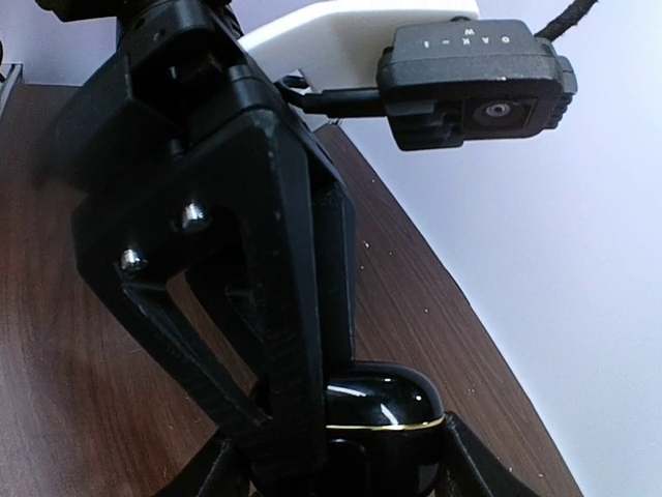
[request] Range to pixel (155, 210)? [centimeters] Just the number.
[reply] 7.1
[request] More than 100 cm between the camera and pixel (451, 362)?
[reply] No.
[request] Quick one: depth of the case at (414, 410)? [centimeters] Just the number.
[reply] 7.5
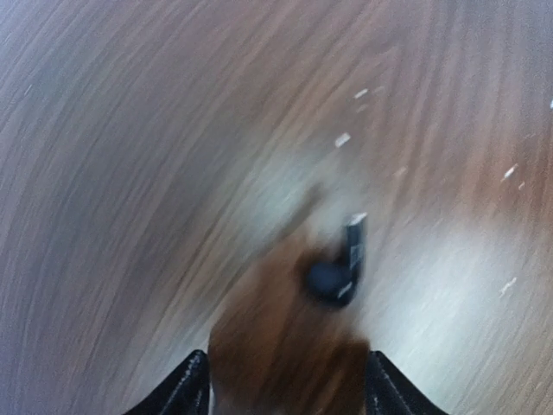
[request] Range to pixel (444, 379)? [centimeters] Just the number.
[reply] 9.1
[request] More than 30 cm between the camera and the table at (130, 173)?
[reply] No.
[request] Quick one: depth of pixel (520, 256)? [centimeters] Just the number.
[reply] 9.4
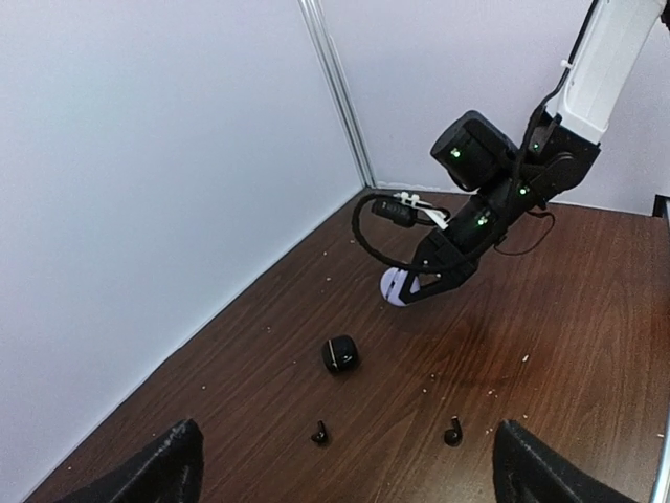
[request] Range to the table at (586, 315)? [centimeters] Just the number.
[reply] 37.3
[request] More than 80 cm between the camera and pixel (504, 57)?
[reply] No.
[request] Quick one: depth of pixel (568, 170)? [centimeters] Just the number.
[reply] 28.3
